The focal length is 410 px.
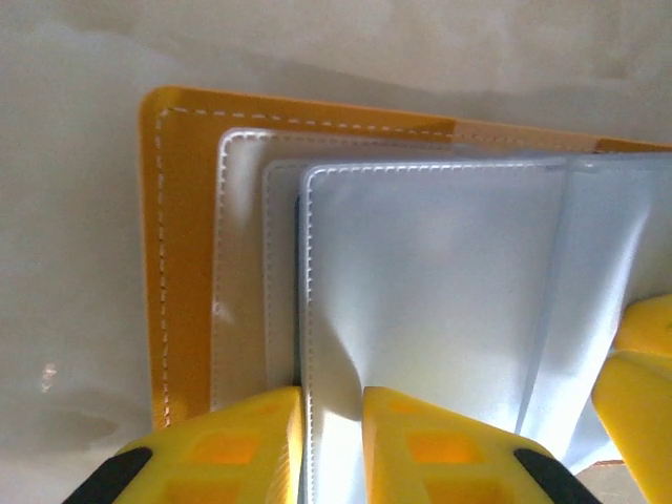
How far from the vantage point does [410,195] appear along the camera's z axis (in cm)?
8.0

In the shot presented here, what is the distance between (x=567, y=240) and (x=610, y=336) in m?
0.039

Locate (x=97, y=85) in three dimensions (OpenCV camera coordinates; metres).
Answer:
(-0.039, -0.029, 0.069)

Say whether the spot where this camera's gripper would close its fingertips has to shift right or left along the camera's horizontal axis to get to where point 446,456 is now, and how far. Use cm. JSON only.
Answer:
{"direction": "right", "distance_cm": 2.0}

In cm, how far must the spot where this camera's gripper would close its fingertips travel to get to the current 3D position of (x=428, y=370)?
2.4

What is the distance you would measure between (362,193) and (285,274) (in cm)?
2.2

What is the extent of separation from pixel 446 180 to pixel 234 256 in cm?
4.4

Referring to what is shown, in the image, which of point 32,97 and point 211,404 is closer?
point 32,97

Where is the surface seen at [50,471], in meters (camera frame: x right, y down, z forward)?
(-0.059, 0.046, 0.087)

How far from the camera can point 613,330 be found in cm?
11.5

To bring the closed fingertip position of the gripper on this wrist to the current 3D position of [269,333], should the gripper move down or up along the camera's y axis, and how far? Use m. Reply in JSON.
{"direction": "up", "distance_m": 0.018}

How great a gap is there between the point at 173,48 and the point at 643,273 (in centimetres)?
12.5

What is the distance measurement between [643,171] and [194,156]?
10.3 centimetres

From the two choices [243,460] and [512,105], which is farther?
[512,105]

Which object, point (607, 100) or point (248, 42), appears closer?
point (248, 42)

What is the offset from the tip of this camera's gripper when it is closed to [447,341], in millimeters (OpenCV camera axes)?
(27, -14, 2)

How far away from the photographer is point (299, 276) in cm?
8.0

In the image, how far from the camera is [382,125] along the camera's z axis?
8.2 cm

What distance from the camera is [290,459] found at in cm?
7.2

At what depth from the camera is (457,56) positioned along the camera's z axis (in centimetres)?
8.6

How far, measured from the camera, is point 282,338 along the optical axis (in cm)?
8.5

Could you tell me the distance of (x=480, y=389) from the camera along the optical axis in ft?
0.344

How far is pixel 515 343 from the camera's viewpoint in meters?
0.103

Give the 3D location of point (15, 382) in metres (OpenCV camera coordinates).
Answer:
(-0.061, 0.025, 0.080)

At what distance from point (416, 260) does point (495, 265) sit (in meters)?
0.021
